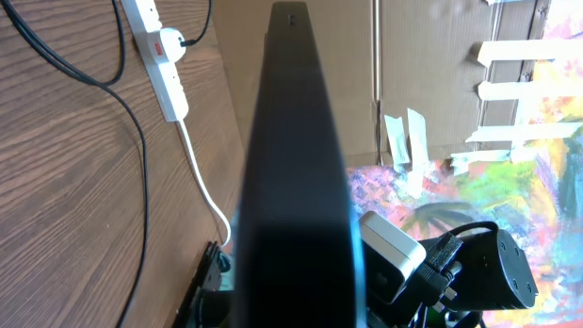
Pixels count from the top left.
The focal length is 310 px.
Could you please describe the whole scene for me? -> A long dark shape, blurred at its near end, runs up the middle of the view over a brown wood-grain surface, where there is a white socket strip with black and white cables. To the right are brown cardboard with pieces of pale tape and a brightly coloured, paint-like sheet. In front of the sheet is some black and white equipment.
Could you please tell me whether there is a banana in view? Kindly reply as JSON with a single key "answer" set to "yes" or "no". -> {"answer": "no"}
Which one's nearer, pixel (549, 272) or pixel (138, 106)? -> pixel (138, 106)
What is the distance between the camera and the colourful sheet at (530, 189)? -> 98.7 cm
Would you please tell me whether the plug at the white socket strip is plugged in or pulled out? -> Plugged in
